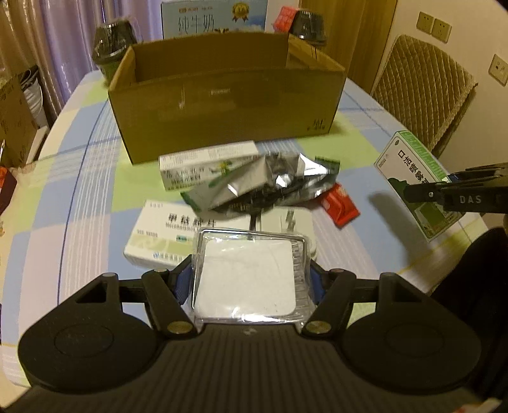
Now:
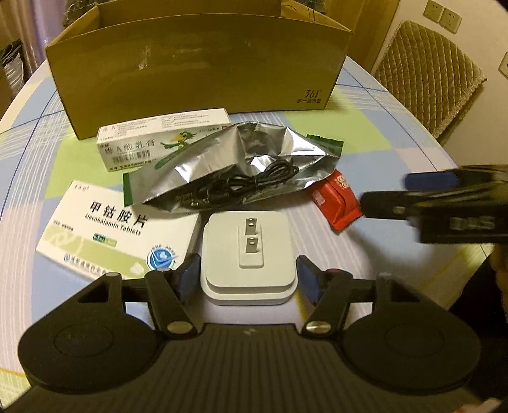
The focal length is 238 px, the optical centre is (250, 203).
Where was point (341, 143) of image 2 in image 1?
[338, 163]
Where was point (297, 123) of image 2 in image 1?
[307, 147]
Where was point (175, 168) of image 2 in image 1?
[227, 187]
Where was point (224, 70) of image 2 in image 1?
[250, 111]
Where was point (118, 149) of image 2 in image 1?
[177, 174]
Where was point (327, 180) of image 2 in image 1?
[331, 190]
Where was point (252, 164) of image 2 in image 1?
[277, 181]
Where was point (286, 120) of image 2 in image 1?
[299, 145]
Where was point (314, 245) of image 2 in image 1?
[324, 237]
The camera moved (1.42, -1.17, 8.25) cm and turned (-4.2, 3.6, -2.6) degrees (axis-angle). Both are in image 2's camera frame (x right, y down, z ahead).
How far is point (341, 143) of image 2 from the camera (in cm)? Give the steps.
In image 1: (338, 163)
Lens distortion: too large to triangulate
Depth ≈ 19.2 cm
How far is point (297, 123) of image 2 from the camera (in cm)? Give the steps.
In image 1: (307, 147)
Lens distortion: small
With the camera's turn undone = (307, 147) rotated by (4.2, -3.6, 2.6) degrees = (295, 131)
Disparity in y = 131 - 123 = 8 px, too small to triangulate
Depth ≈ 28.8 cm
